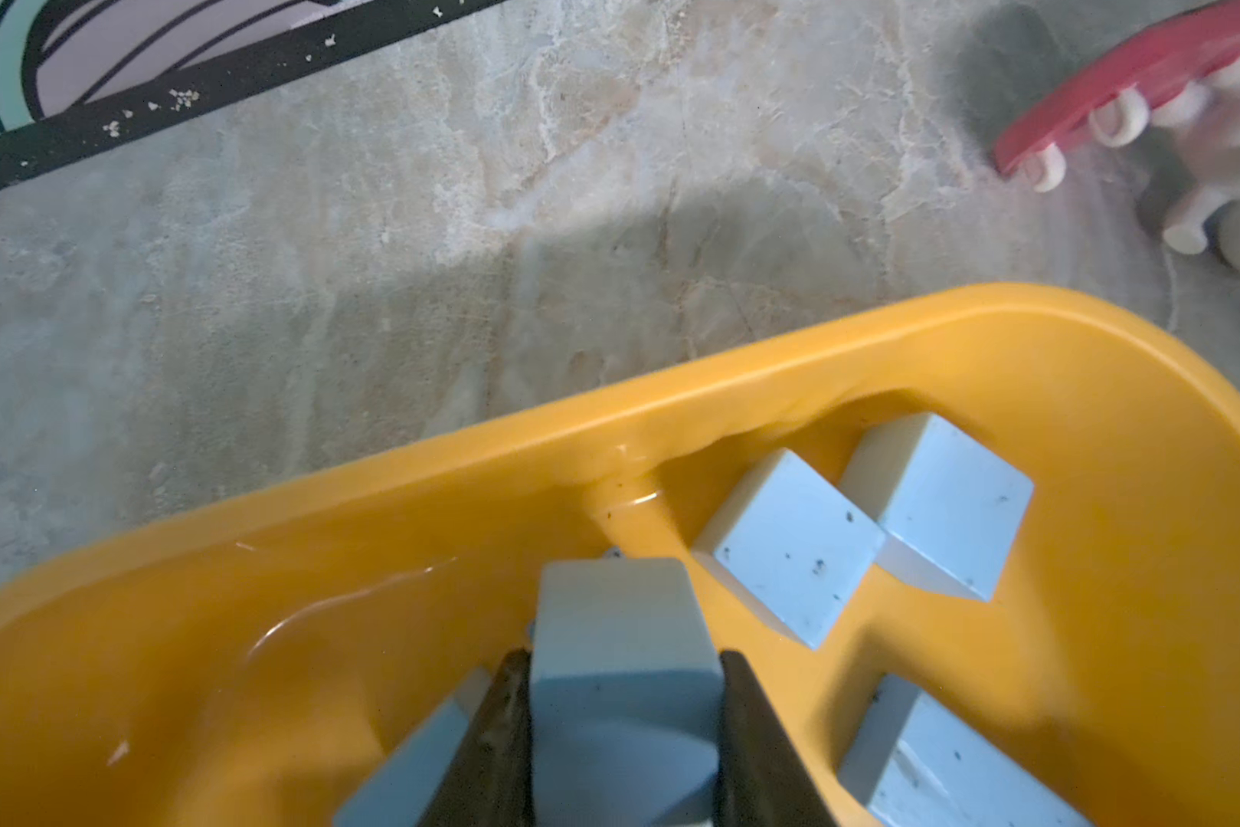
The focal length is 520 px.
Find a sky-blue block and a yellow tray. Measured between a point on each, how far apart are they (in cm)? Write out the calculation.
Sky-blue block: pixel (620, 615), depth ≈ 9.3 cm
Yellow tray: pixel (447, 480), depth ≈ 8.9 cm
Gap across the image ≈ 3.8 cm
Depth gap = 9.3 - 8.9 = 0.4 cm
Distance = sqrt(gap across the image^2 + depth gap^2) = sqrt(3.8^2 + 0.4^2) = 3.8 cm
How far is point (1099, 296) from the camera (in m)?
0.173
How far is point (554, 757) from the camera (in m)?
0.081
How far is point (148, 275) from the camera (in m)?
0.159
